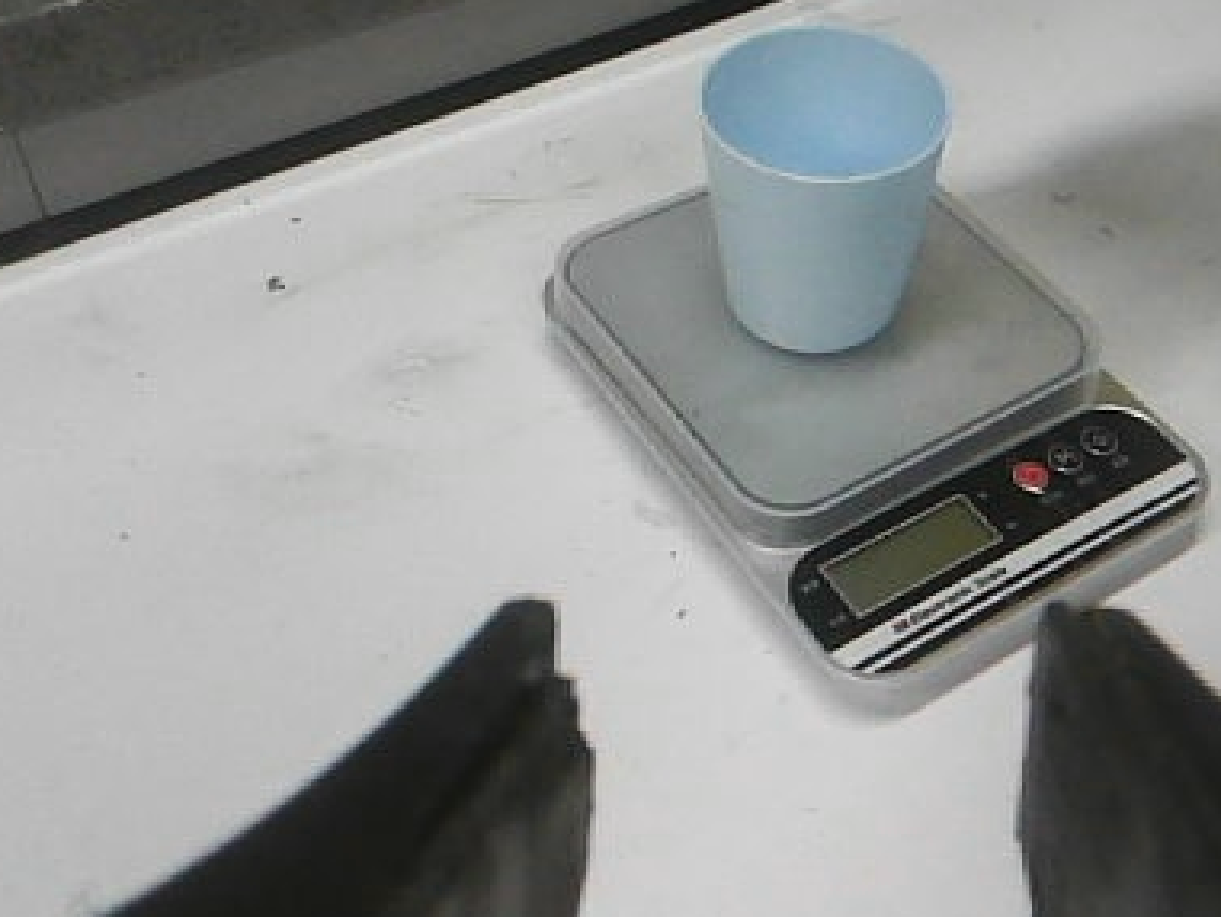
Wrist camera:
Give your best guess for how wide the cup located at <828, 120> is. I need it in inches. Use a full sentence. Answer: The width across the cup located at <828, 120> works out to 2.6 inches.
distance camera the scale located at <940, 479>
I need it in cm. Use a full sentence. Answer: The scale located at <940, 479> is at a depth of 48.6 centimetres.
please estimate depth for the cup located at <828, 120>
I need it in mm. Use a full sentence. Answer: Seen from the camera, the cup located at <828, 120> lies at a depth of 499 millimetres.
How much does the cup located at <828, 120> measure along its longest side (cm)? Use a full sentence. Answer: Measured along its longest side, the cup located at <828, 120> is about 10.0 centimetres.
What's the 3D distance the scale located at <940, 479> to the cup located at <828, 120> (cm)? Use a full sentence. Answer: Taking depth into account, the scale located at <940, 479> and the cup located at <828, 120> are 11.9 centimetres apart.
